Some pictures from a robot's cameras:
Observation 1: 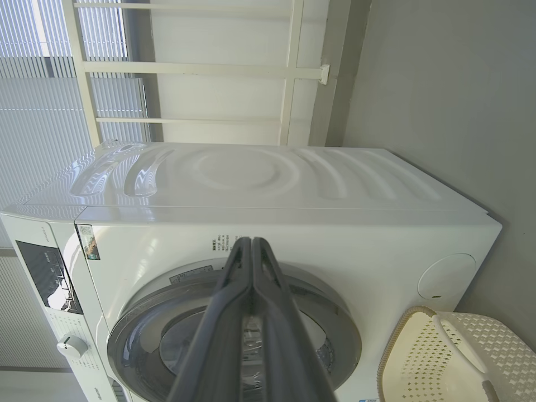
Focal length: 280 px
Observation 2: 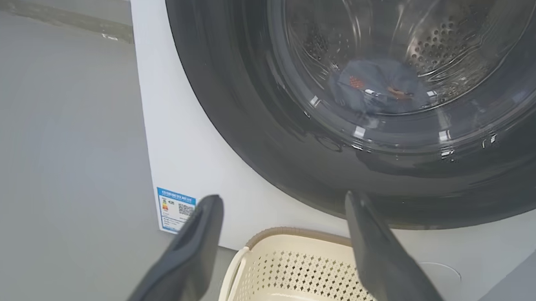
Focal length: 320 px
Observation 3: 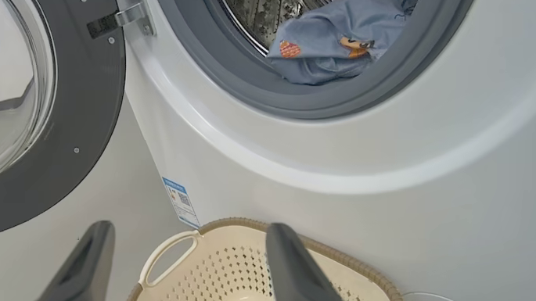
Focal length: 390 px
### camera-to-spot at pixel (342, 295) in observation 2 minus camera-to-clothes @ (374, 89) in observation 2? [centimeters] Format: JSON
{"value_cm": 12.9}

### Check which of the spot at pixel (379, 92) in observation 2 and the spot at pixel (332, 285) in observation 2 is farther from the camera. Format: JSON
{"value": "spot at pixel (332, 285) in observation 2"}

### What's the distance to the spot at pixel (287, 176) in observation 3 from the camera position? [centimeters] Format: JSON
{"value_cm": 46.0}

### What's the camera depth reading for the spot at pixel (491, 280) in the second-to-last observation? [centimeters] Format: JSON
{"value_cm": 47.6}

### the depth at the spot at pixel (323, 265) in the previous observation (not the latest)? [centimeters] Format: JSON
{"value_cm": 50.7}

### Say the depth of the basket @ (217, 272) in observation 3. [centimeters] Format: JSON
{"value_cm": 56.3}

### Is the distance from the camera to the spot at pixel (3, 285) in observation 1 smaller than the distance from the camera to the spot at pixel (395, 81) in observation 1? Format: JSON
{"value": false}

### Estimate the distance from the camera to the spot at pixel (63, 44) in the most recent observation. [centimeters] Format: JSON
{"value_cm": 41.5}

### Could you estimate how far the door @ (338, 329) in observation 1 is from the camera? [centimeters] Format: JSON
{"value_cm": 43.8}

